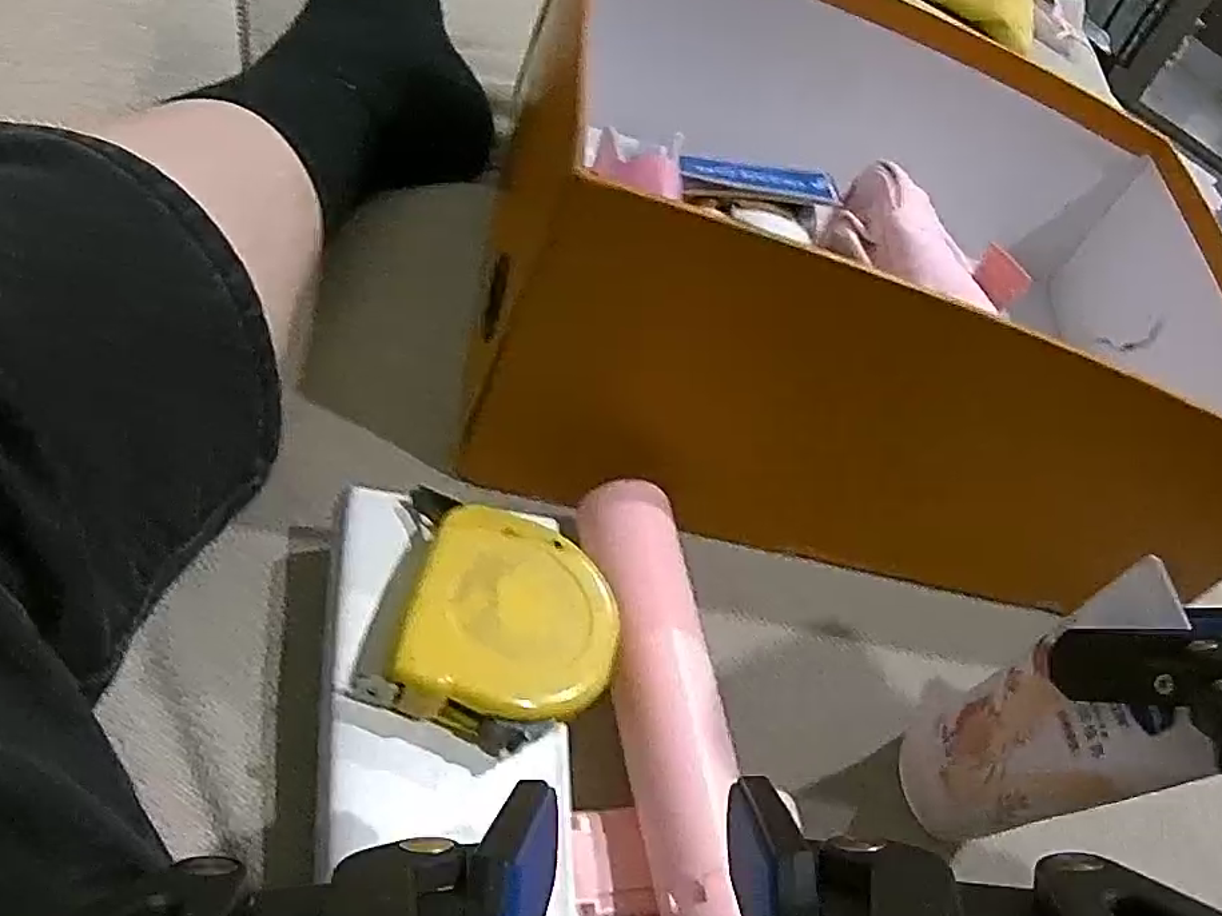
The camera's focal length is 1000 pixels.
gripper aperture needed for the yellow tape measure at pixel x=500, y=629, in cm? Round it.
5 cm
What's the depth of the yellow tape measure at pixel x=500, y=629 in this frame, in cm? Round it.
20 cm
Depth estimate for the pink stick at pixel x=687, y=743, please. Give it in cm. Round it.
23 cm
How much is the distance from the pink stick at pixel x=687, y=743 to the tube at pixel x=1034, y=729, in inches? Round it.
3 in
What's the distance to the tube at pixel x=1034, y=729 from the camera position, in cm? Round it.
23 cm
